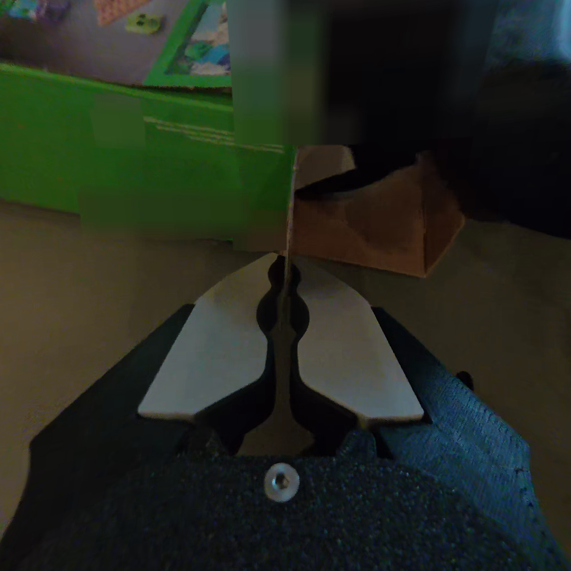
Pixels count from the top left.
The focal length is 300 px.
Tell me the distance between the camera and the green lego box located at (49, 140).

about 0.138 m

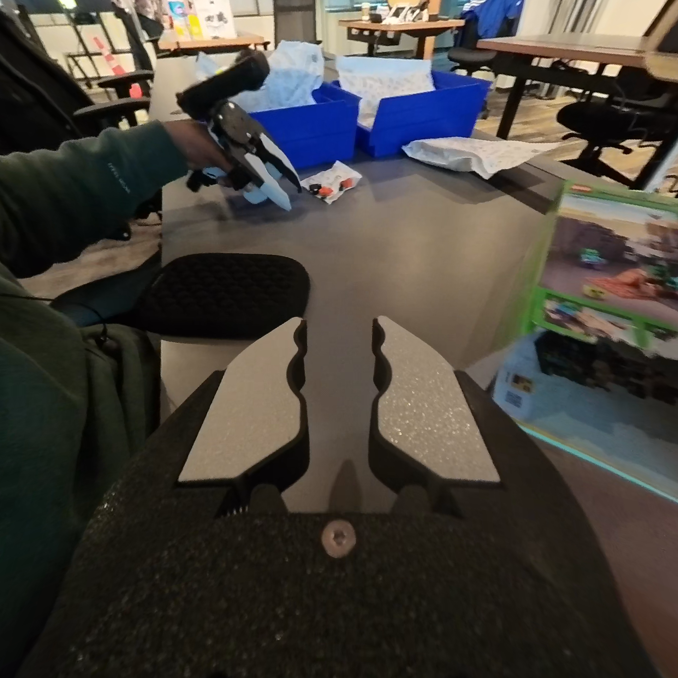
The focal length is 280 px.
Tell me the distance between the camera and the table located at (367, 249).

about 0.390 m

